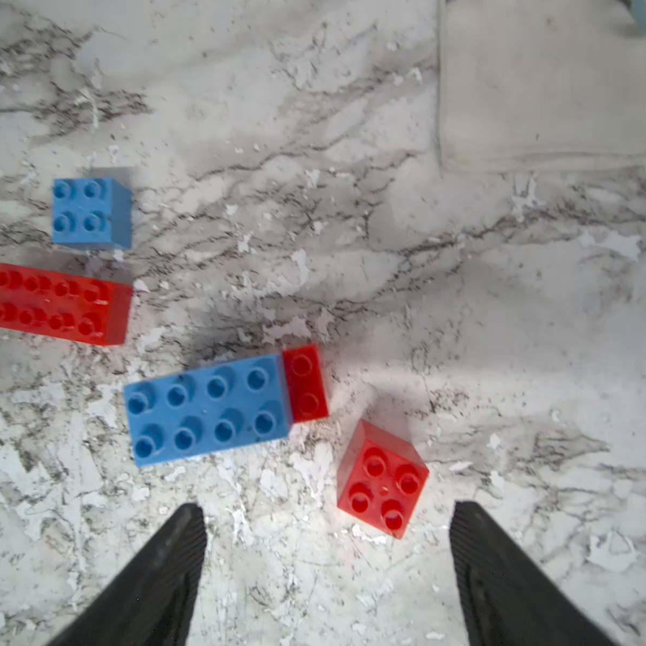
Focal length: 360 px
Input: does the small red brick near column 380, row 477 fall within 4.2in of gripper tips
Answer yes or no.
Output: Yes.
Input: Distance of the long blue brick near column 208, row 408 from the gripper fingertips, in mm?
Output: 70mm.
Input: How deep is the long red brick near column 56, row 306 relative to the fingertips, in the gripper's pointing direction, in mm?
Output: 109mm.
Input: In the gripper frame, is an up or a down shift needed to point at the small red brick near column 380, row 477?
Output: Down.
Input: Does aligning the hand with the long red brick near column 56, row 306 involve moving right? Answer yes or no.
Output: No.
